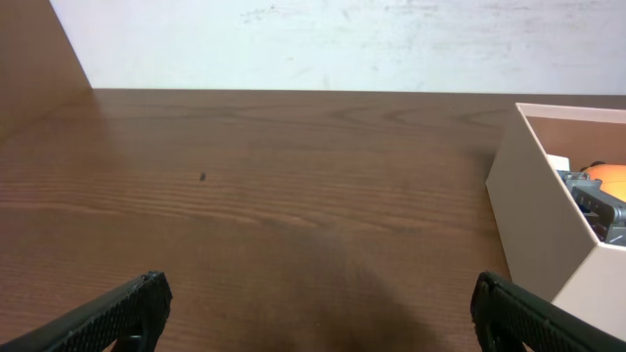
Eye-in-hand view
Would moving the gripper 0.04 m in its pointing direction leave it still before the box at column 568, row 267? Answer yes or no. yes
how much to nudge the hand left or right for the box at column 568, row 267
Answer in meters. 0.152 m to the right
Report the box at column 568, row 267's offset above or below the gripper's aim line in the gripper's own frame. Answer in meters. 0.058 m down
